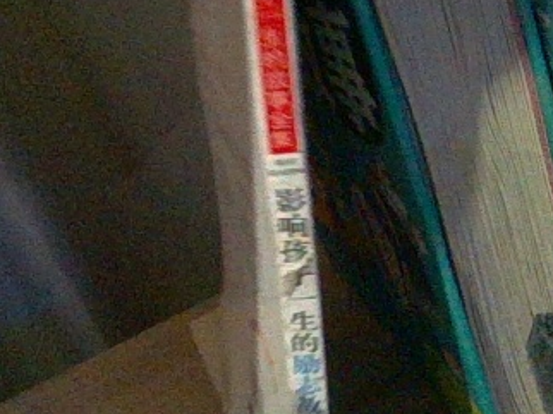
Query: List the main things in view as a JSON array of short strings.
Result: ["thin book with a red and white spine", "dark book cover with a teal edge", "thick stack of book pages", "tan surface"]
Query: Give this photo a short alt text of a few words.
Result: Blurry close-up of books in dim light
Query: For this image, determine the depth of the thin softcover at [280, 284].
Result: ~142 mm
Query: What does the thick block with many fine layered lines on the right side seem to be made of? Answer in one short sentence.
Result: It seems to be made of many sheets of paper.
